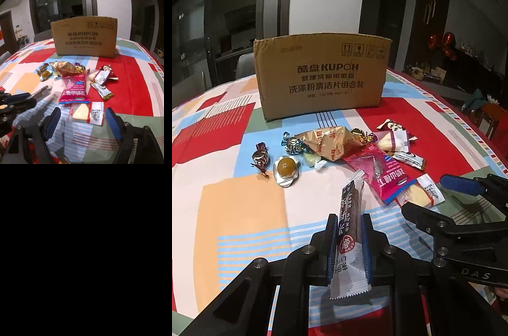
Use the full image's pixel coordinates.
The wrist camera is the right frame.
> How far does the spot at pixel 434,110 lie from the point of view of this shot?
0.362 m
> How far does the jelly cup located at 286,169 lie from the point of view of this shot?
0.184 m
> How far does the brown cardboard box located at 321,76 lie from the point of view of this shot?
0.242 m
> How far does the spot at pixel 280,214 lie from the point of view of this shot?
0.157 m
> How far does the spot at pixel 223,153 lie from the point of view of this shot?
0.218 m
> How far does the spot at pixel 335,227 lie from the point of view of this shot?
0.102 m
